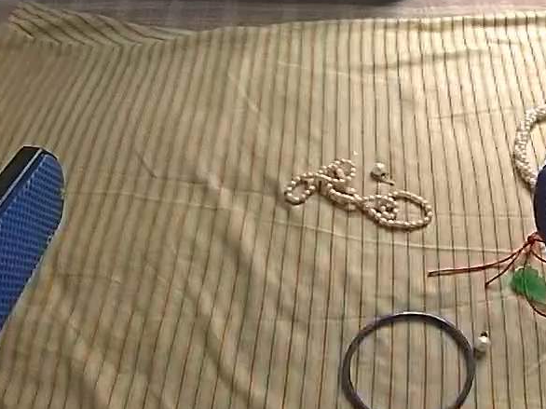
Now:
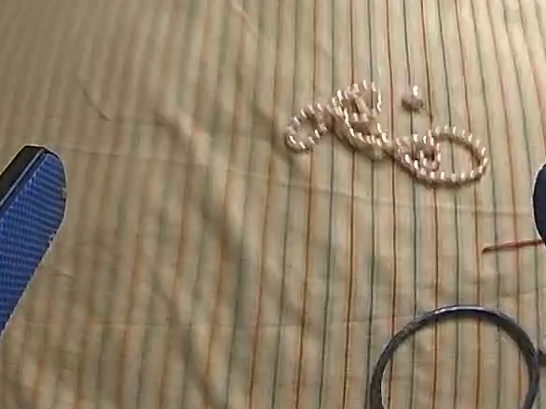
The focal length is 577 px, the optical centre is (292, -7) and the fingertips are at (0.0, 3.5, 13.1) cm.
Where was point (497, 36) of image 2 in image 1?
[444, 130]
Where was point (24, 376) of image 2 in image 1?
[76, 353]
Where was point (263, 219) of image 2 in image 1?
[266, 247]
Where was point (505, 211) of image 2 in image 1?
[446, 248]
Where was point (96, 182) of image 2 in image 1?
[145, 218]
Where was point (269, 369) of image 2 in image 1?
[266, 351]
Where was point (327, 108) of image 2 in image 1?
[316, 175]
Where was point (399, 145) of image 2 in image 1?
[367, 201]
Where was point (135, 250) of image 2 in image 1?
[172, 265]
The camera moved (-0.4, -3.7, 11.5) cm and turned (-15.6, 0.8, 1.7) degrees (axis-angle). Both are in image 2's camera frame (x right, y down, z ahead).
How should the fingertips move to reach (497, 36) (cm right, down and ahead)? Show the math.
In image 1: (444, 130)
Lens distortion: too large to triangulate
Estimated depth ≈ 28.7 cm
Right of the camera ≈ 10.6 cm
Down from the camera ≈ 2.2 cm
Offset = (right, down, depth) - fingertips = (10.6, 2.2, 28.7) - (0.0, 3.5, 13.1) = (10.6, -1.3, 15.6) cm
Between the fingers? no
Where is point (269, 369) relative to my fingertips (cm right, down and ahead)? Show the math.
In image 1: (266, 351)
Lens distortion: significant, but it mostly cancels in the depth
With the camera's turn undone = (266, 351) rotated by (15.6, -0.8, -1.7) degrees = (269, 162)
Parallax in y = 162 - 369 = -207 px
Pixels from centre = 162 - (-7) = 169 px
Depth = (focal length · move down - pixels from centre · move ahead) / parallax = (577 · (-3.7) - 169 · 11.5) / (-207) = (-2134.9 - 1943.5) / (-207) = -4078.4 / (-207) = 19.7 cm
Right of the camera ≈ -0.9 cm
Down from the camera ≈ 15.2 cm
Offset = (right, down, depth) - fingertips = (-0.9, 15.2, 19.7) - (0.0, 3.5, 13.1) = (-0.9, 11.7, 6.6) cm
Between the fingers? no
